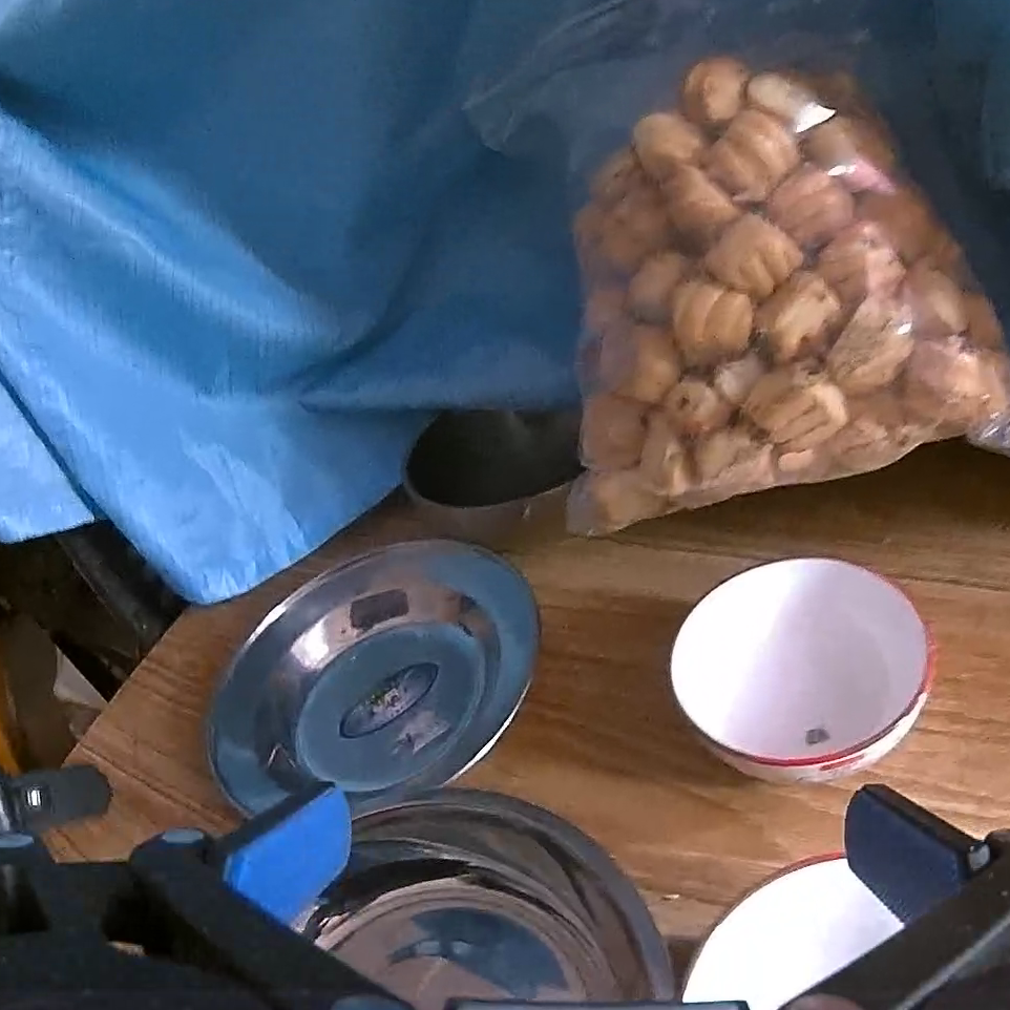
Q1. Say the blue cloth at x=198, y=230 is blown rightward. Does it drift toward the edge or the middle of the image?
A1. the middle

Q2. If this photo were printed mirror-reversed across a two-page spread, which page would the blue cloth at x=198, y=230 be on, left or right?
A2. right

